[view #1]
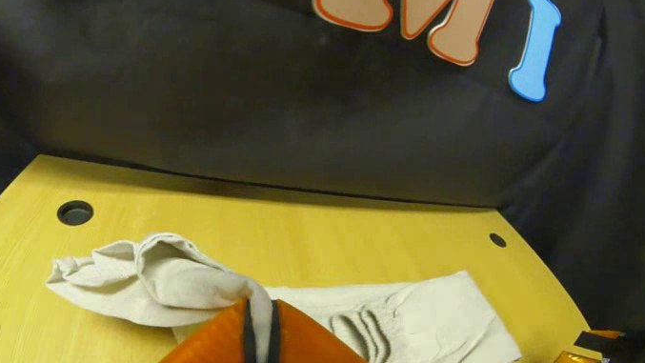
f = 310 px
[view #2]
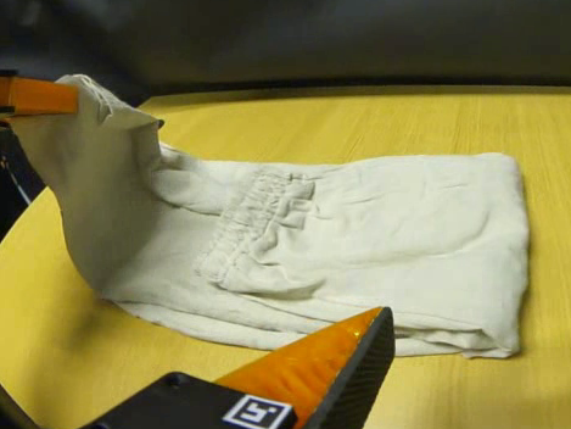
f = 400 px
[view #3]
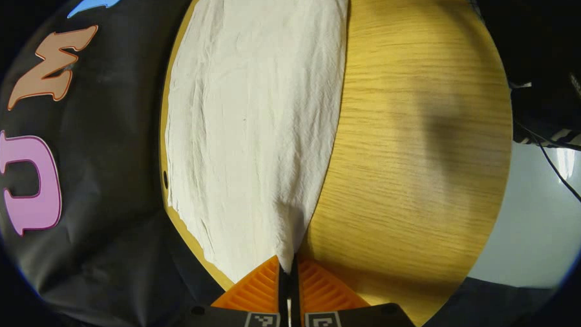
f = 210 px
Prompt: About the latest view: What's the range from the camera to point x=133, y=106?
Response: around 48.3 centimetres

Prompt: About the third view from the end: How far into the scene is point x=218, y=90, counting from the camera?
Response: around 33.7 centimetres

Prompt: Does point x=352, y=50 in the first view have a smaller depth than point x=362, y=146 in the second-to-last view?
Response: yes

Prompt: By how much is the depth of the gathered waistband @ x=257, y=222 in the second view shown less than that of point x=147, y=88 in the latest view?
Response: 14.4 centimetres

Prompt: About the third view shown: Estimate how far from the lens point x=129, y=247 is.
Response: around 44.6 centimetres

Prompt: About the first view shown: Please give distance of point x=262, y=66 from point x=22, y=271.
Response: around 40.5 centimetres

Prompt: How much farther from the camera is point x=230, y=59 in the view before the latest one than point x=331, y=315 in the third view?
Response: 57.4 centimetres

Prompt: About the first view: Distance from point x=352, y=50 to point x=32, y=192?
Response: around 52.6 centimetres

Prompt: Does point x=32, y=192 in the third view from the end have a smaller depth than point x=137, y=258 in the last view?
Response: yes

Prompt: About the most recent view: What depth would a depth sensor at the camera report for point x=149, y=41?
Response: around 45.6 centimetres

